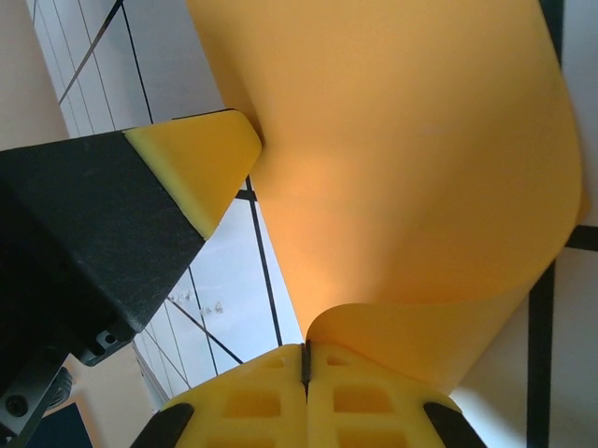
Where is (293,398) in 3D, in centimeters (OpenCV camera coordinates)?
(-0.1, 3.1, 6.6)

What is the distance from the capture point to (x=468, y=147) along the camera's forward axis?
0.067 m

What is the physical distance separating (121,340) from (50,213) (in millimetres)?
44

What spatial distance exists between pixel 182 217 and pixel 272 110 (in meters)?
0.042

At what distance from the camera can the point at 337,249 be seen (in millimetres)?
106

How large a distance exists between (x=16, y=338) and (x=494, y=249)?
0.372 feet

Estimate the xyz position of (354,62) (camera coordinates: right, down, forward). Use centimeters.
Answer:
(1.3, -3.7, 8.2)

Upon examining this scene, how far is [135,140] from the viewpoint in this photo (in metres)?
0.092

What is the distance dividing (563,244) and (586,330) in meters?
0.015

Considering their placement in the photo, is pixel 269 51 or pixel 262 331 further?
pixel 262 331

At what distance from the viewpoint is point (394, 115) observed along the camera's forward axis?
78 mm

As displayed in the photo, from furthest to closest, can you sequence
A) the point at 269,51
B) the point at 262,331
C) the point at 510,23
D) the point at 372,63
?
the point at 262,331
the point at 269,51
the point at 372,63
the point at 510,23

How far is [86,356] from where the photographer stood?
11.0cm

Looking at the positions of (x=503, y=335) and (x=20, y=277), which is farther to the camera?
(x=20, y=277)

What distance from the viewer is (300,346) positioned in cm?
8.8

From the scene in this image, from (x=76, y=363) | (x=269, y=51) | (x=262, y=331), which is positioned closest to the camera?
(x=269, y=51)

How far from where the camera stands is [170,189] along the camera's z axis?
9.8cm

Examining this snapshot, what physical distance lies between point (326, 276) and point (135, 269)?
5.5 centimetres

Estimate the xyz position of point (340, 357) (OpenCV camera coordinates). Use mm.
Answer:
(9, 28, 81)

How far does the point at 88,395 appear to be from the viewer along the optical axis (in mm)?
631

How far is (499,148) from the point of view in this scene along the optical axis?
0.063 metres

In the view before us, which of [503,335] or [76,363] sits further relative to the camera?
[76,363]
